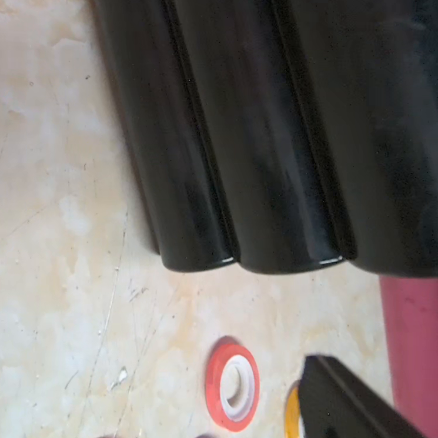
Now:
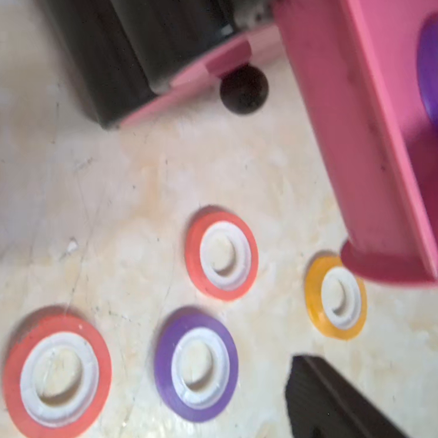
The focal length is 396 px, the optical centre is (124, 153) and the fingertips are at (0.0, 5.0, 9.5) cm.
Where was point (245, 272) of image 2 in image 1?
[249, 403]
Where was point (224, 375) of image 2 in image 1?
out of view
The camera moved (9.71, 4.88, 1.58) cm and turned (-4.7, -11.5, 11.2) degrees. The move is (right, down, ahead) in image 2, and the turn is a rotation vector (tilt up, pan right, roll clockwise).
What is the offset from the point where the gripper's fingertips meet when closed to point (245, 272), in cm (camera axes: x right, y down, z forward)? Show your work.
Same point in image 1: (249, 403)
Lens distortion: small
Without the rotation = (249, 403) rotated by (4.7, 11.5, -11.2) degrees = (382, 344)
Disparity in x = 382 - 245 = 137 px
Pixels from centre = 382 - 124 = 258 px
Depth = (focal length · move right - pixels from centre · move ahead) / disparity = (396 · 9.71 - 258 · 1.58) / 137 = (3845.16 - 407.64) / 137 = 3437.52 / 137 = 25.1 cm
Right of the camera ≈ 7.7 cm
Down from the camera ≈ 7.0 cm
From the fingertips = (right, down, depth) - fingertips = (7.7, 7.0, 25.1) - (0.0, 5.0, 9.5) = (7.7, 2.0, 15.6) cm
Between the fingers? no
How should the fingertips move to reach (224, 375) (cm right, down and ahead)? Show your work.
Same point in image 1: out of view, so can't triangulate
Estimated depth ≈ 23.6 cm
Right of the camera ≈ 6.0 cm
Down from the camera ≈ 12.4 cm
From the fingertips = (right, down, depth) - fingertips = (6.0, 12.4, 23.6) - (0.0, 5.0, 9.5) = (6.0, 7.4, 14.1) cm
Between the fingers? no
